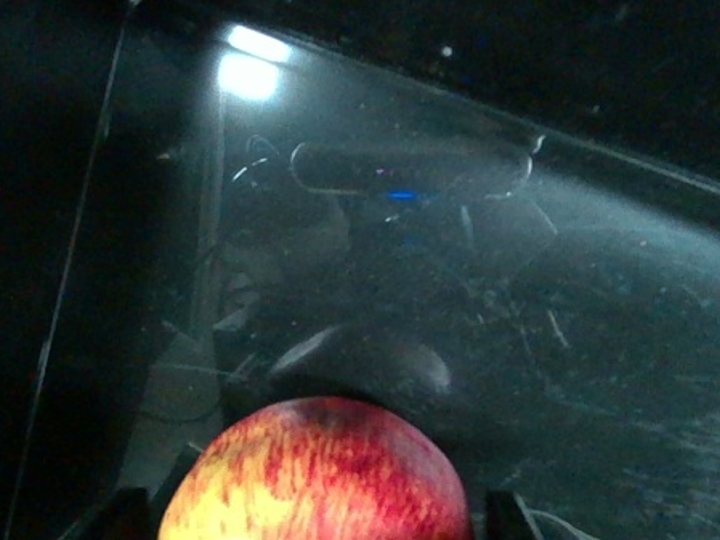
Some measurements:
### Camera-to-surface at (252, 476) range in cm?
It's roughly 11.7 centimeters from the lens.

### Between the surface at (719, 422) and the surface at (266, 279), how far is it in cm?
Close to 12.2 centimeters.

### camera to the surface at (29, 535) distance pls
[cm]
Estimated at 18.6 centimeters.

### How far into the scene is the surface at (554, 535), counting from the camera in cm?
That's 16.8 centimeters.

